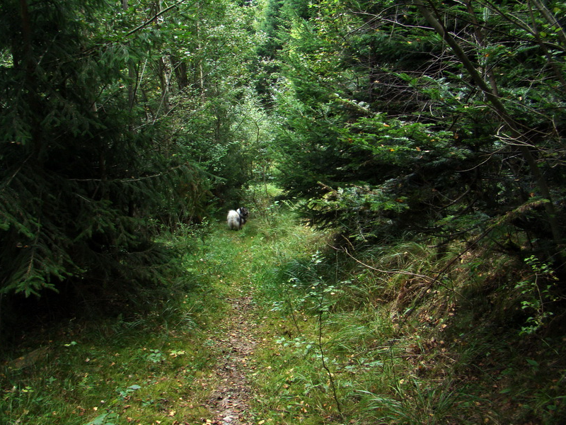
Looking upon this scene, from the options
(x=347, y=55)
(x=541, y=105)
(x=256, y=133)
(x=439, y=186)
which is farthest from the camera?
(x=256, y=133)

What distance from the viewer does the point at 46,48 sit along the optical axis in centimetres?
438

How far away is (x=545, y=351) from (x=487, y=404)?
699mm

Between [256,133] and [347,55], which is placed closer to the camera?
[347,55]

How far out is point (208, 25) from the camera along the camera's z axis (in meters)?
11.9

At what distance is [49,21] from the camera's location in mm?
4417

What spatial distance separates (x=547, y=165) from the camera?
3.13 m

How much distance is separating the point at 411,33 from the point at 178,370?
5112 mm

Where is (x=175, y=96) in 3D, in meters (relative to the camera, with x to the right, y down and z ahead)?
(-3.04, -3.29, 10.79)

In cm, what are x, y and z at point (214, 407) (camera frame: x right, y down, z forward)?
(-73, 209, 407)

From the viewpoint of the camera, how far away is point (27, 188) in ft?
13.7

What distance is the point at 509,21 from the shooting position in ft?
10.5

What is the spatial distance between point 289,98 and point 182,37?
4467mm

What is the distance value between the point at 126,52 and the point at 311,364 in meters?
4.22

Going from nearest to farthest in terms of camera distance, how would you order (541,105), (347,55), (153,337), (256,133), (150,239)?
(541,105), (153,337), (150,239), (347,55), (256,133)

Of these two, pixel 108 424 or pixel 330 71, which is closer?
pixel 108 424

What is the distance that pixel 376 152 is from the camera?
355 centimetres

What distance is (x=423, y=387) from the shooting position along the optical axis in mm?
3574

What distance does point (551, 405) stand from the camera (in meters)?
2.76

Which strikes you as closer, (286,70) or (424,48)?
(424,48)

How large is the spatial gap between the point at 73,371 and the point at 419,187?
167 inches

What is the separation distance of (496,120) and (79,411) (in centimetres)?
470

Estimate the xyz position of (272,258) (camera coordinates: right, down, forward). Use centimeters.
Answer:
(-25, 111, 922)
